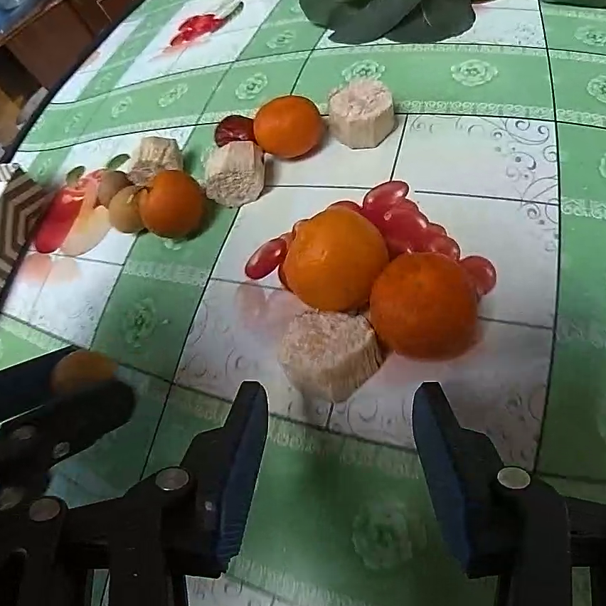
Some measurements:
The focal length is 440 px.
Edge to edge, how wide is the orange at (423, 304)? Answer in m. No need to be exact. Maybe 0.03 m.
Tell me the distance between the camera and the orange at (423, 304). Answer in m. No need to be exact. Its depth is about 0.12 m.
